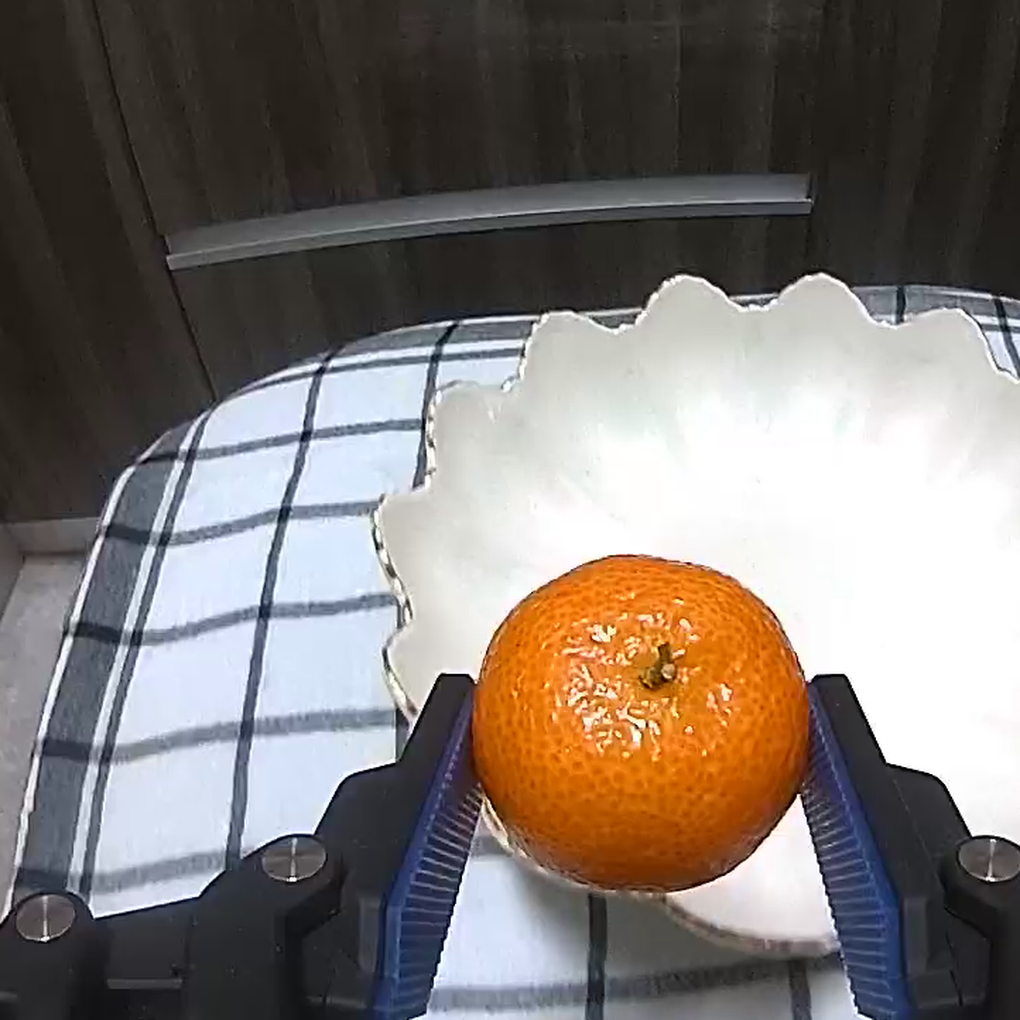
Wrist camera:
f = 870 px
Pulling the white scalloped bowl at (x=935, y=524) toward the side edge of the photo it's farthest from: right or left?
left
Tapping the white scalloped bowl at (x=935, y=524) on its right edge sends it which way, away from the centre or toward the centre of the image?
toward the centre
